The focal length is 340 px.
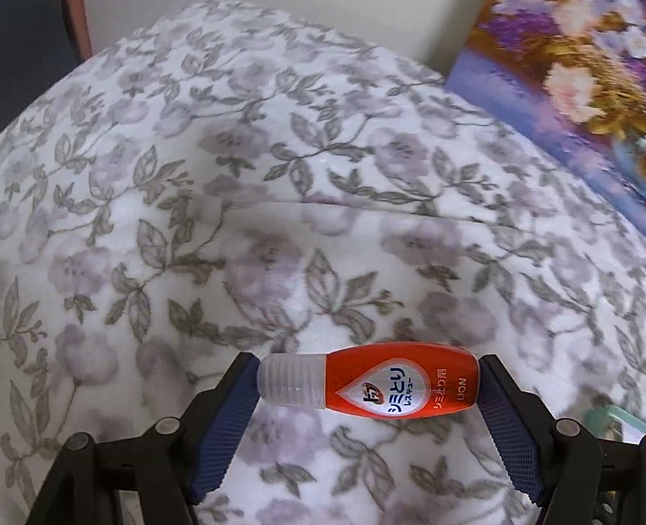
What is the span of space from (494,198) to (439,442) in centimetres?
23.8

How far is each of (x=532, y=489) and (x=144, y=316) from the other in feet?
0.828

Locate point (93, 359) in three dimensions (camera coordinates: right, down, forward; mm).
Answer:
(-177, 72, 210)

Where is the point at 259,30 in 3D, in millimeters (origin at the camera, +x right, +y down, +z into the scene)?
(-106, -343, 420)

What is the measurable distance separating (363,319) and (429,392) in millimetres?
146

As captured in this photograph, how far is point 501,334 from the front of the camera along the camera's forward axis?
248 millimetres

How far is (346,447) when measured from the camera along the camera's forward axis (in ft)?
0.673

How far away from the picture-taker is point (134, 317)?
9.03 inches

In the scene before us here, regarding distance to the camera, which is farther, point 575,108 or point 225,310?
point 575,108

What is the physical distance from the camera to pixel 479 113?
37.3 cm

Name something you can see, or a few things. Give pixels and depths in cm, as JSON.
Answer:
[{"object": "small red bottle", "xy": [403, 388], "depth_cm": 10.1}, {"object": "floral blanket", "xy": [247, 207], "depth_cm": 26.9}]

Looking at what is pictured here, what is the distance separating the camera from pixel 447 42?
0.396 metres

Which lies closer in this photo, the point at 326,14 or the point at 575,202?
the point at 575,202

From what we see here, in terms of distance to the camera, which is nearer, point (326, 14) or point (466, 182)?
point (466, 182)

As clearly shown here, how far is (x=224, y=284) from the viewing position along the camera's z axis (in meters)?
0.248

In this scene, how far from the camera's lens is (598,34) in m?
0.221

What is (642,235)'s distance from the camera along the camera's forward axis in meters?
0.320

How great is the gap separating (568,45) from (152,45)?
22.09 inches
